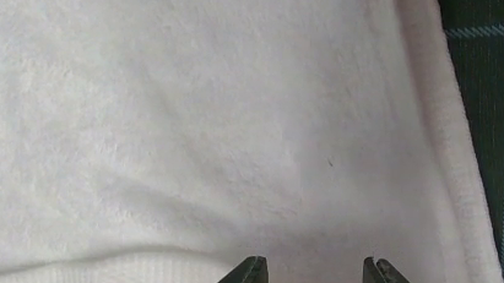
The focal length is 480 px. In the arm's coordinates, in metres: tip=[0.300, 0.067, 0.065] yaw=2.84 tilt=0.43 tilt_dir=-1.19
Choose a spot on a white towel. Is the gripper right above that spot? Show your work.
White towel: at (172, 97)
Going straight down, the gripper lands at: (351, 191)
Gap right in the picture ≈ -0.066 m
Gap up in the picture ≈ 0.035 m
Picture right, in the arm's axes = (cos(yaw), sin(yaw)) = (cos(2.84), sin(2.84)) = (-0.955, 0.297)
Picture up, in the arm's axes = (-sin(yaw), cos(yaw)) = (-0.297, -0.955)
Move = gap right × picture right + gap up × picture up = -0.066 × (-0.955, 0.297) + 0.035 × (-0.297, -0.955) = (0.053, -0.053) m
Target = tip + move = (0.300, 0.067) + (0.053, -0.053) = (0.353, 0.014) m
Distance to move = √(0.053² + (-0.053)²) = 0.075 m
Lined up (within 0.02 m)? 0.075 ≥ 0.02, so no
